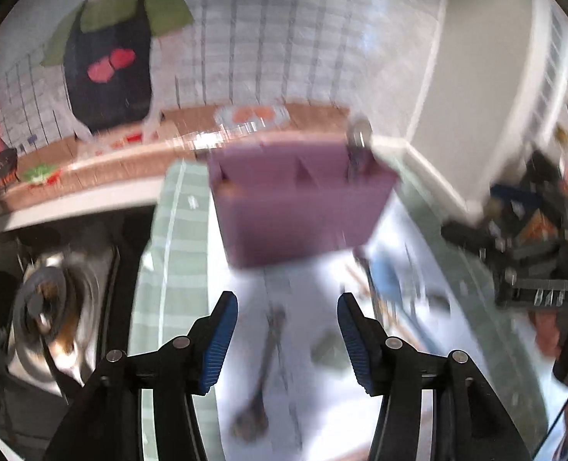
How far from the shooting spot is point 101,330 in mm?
174

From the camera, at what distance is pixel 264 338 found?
207mm

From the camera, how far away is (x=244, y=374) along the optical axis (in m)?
0.18

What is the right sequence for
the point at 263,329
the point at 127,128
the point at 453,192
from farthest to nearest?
the point at 453,192 > the point at 127,128 > the point at 263,329

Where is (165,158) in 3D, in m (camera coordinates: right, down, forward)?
(-0.195, -0.120, 0.344)

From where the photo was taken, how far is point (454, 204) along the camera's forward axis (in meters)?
0.31

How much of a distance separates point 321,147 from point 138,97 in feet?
0.93

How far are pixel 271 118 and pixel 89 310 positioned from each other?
368 mm

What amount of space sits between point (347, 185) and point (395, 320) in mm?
154

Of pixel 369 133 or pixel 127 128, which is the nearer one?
pixel 369 133

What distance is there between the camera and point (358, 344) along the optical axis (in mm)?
76

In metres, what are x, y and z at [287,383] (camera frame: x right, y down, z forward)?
(0.003, 0.134, 0.178)

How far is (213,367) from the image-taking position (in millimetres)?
72

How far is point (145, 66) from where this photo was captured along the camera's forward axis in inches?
9.25

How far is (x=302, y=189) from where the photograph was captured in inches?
7.51

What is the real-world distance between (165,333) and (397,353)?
0.667 ft

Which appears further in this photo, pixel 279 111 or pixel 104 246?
pixel 279 111
